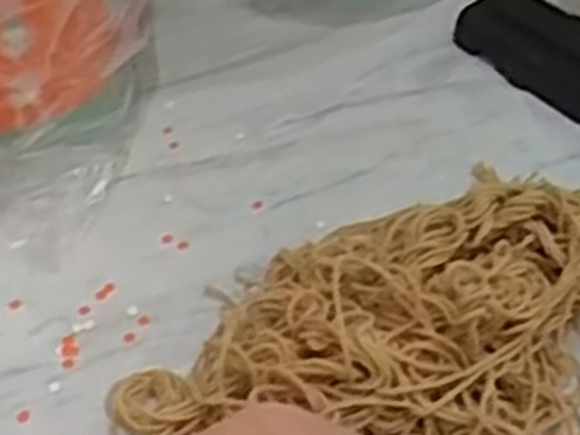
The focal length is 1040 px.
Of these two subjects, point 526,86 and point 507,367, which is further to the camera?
point 526,86

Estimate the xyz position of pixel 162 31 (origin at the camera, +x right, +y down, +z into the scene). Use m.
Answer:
(-0.073, -0.107, 0.604)

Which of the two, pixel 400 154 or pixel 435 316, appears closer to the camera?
pixel 435 316

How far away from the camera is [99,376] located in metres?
0.439

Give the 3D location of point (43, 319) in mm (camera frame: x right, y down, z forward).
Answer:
(-108, 45, 458)

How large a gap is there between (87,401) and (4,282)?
7.6cm

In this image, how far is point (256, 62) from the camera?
58.5 cm

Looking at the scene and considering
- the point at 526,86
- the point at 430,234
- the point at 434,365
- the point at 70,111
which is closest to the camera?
the point at 434,365

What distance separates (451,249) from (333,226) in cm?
8.9

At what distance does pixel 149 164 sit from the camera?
20.59 inches

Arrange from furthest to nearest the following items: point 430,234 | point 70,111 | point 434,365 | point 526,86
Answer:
point 526,86 → point 70,111 → point 430,234 → point 434,365

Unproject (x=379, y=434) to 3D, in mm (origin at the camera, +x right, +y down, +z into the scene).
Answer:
(33, 80, 383)

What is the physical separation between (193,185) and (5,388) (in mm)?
138

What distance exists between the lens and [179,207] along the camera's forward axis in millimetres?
504

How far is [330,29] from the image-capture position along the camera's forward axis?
1.980ft

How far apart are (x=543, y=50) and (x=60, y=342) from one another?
0.296 metres

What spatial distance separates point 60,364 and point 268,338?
0.104 meters

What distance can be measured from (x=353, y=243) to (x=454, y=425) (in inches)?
3.87

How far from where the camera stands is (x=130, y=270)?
477 mm

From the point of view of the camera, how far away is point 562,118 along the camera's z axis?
537 mm

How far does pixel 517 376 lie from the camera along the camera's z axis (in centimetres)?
39.8

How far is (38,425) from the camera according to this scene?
1.389ft
